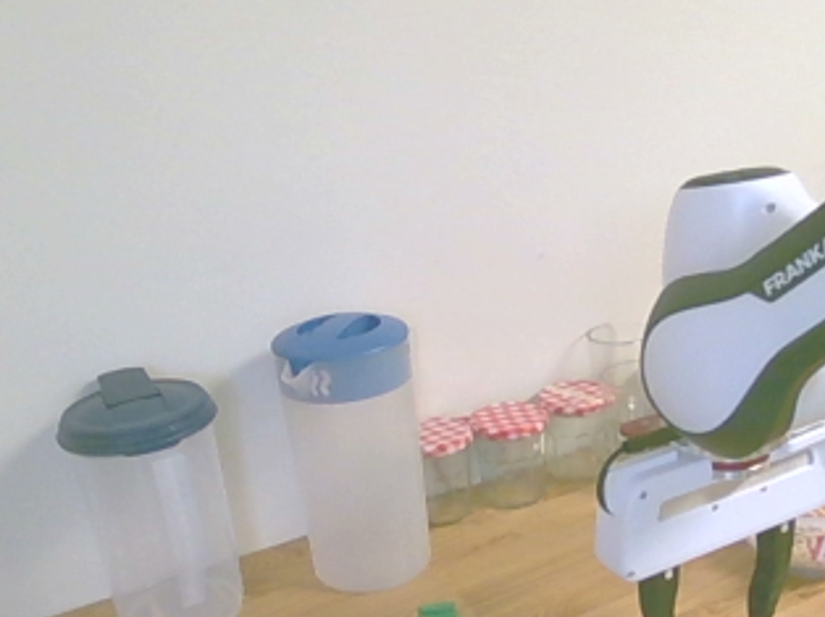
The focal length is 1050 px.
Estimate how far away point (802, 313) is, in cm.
49.1
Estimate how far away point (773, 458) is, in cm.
72.5
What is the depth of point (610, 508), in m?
0.685
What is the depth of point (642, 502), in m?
0.677
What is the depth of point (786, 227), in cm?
61.0
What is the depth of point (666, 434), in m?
0.690
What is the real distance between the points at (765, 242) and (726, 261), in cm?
2.5
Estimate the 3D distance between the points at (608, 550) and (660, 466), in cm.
6.6
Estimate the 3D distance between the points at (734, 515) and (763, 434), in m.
0.198
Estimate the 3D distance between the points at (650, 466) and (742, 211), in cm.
17.3
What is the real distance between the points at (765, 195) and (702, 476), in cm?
18.9
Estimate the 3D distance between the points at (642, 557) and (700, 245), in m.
0.208
